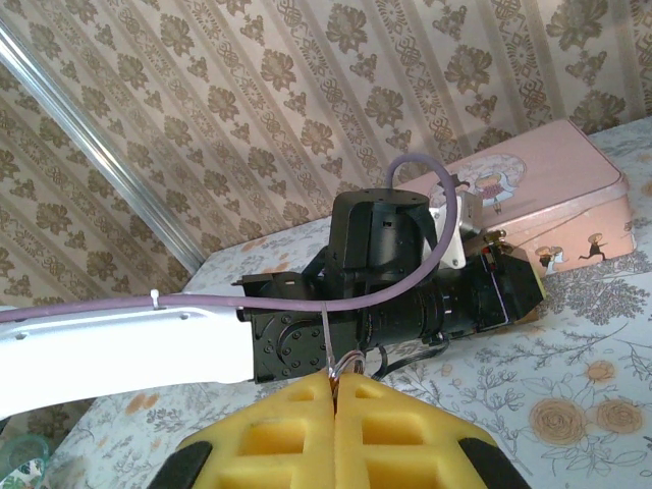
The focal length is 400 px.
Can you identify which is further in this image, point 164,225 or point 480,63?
point 164,225

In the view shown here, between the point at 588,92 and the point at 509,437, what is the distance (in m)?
0.498

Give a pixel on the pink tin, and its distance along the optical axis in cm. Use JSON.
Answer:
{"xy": [550, 199], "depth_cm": 38.0}

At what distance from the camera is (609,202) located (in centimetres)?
35.9

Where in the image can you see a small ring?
(347, 361)

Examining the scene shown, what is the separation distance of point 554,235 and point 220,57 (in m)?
0.611

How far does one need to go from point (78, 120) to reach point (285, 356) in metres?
0.882

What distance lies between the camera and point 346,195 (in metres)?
0.297

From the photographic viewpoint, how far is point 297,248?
79.0 centimetres

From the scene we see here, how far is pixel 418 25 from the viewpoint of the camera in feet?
1.886

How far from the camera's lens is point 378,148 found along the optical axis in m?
0.715

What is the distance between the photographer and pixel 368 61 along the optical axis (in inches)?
24.72

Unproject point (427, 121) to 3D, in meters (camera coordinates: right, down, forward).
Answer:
(0.163, -0.203, 0.657)

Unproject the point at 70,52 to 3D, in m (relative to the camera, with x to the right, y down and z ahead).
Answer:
(-0.517, -0.384, 0.788)

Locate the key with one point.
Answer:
[325, 336]

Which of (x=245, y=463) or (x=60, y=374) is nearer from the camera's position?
(x=245, y=463)

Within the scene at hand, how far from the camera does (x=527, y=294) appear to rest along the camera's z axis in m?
0.349

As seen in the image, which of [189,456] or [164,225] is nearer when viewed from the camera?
[189,456]

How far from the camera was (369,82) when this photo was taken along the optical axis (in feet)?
2.125

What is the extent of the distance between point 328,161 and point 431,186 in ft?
0.962
